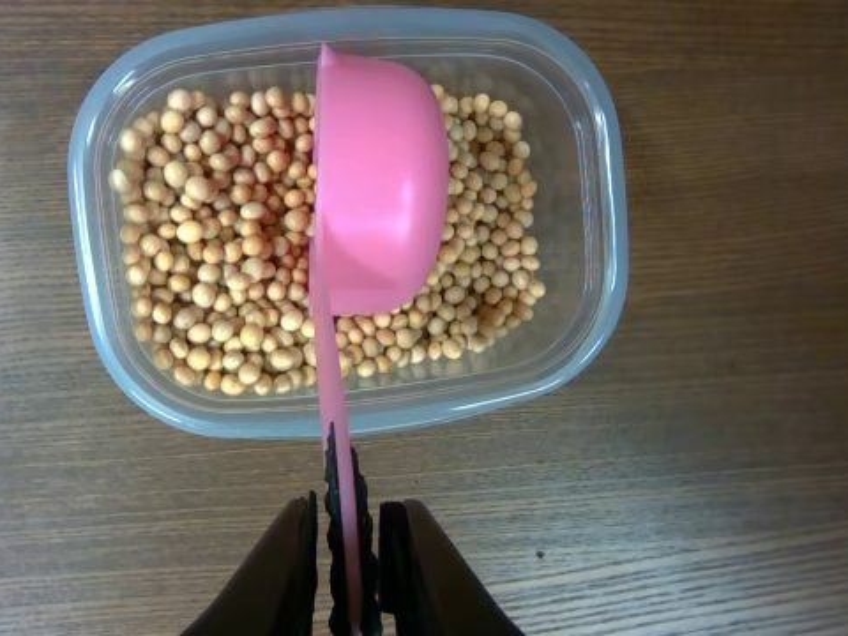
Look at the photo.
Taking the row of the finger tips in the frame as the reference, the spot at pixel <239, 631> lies below it.
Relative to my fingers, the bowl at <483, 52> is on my right.
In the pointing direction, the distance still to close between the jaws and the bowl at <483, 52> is 4.6 in.
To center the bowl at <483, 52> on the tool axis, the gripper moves 1.5 in right and 2.9 in up.
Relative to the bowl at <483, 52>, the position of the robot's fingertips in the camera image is lower.
